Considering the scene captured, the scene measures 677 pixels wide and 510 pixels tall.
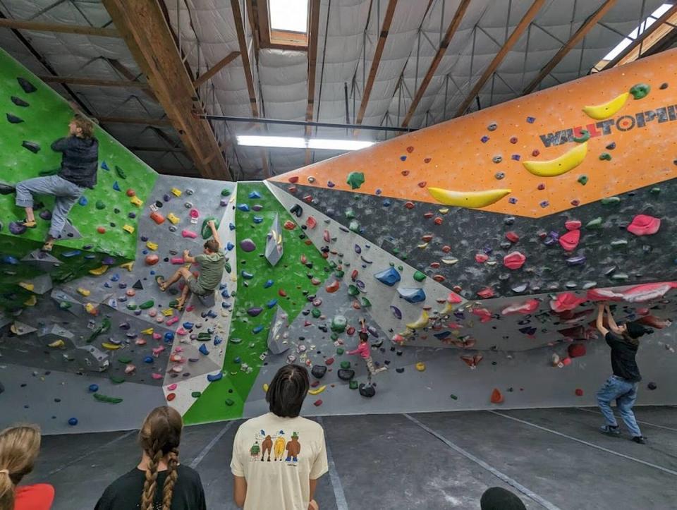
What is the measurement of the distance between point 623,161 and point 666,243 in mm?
821

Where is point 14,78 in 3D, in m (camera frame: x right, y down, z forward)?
(-2.55, -1.39, 2.79)

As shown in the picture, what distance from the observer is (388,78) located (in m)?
5.18

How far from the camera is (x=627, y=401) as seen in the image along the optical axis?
11.5ft

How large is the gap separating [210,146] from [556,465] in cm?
626

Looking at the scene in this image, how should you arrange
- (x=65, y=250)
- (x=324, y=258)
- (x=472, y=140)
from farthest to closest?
(x=324, y=258)
(x=472, y=140)
(x=65, y=250)

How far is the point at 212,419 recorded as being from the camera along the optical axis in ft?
15.2

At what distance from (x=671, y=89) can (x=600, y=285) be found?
1832mm

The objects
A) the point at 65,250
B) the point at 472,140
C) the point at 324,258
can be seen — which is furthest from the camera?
the point at 324,258

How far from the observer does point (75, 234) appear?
3250 millimetres

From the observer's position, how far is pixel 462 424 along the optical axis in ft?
14.0

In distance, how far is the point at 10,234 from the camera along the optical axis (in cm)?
280

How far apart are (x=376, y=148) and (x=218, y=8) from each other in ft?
7.68

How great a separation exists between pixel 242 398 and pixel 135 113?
4917 mm

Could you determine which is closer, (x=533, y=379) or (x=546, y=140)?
(x=546, y=140)

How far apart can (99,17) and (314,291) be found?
400 centimetres

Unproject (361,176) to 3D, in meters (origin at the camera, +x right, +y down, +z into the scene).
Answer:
(0.27, -0.92, 4.19)

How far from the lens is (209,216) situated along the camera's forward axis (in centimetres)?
436

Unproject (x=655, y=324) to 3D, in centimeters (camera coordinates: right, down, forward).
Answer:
(388, 85, 435)

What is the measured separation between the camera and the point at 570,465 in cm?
289

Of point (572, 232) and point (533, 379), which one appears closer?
point (572, 232)

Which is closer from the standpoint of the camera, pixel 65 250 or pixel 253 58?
pixel 65 250

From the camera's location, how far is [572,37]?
4.32 m
